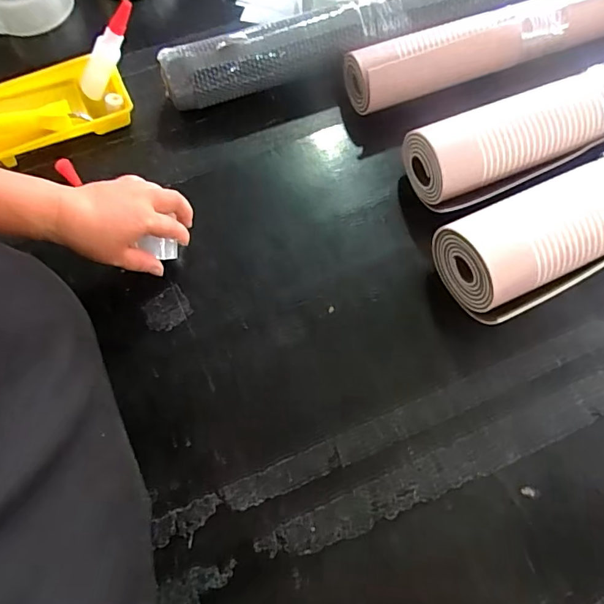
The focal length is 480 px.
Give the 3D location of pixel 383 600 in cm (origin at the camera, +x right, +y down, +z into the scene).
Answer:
(7.3, 26.9, 44.7)

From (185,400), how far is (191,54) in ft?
1.423

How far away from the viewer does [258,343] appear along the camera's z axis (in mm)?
542

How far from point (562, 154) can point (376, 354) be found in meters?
0.336

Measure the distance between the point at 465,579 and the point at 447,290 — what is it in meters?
0.284

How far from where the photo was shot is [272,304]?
55.7 centimetres

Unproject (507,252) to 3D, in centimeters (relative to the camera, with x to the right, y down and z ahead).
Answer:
(20.8, -5.1, 49.5)

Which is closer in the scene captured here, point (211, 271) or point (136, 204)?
point (136, 204)

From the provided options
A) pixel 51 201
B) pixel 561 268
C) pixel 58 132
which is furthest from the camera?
pixel 58 132

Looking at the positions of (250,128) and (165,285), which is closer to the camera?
(165,285)

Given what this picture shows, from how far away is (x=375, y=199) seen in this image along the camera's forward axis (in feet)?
2.026

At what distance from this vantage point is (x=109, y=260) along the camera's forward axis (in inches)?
19.24

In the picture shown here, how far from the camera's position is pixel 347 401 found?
52.5cm

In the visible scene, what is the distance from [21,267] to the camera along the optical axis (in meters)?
0.316

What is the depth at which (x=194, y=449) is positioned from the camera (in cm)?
50.5

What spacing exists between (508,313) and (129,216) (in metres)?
0.402

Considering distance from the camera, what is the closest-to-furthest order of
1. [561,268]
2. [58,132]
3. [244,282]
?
[561,268]
[244,282]
[58,132]

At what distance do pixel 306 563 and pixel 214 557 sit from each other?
0.089 meters

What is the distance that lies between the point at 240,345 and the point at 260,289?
2.73 inches

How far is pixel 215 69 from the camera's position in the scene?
609 mm

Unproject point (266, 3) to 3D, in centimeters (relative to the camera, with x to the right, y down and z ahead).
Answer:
(-5.7, -48.4, 76.6)

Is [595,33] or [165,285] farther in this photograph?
[595,33]

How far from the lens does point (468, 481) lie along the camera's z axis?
496 mm
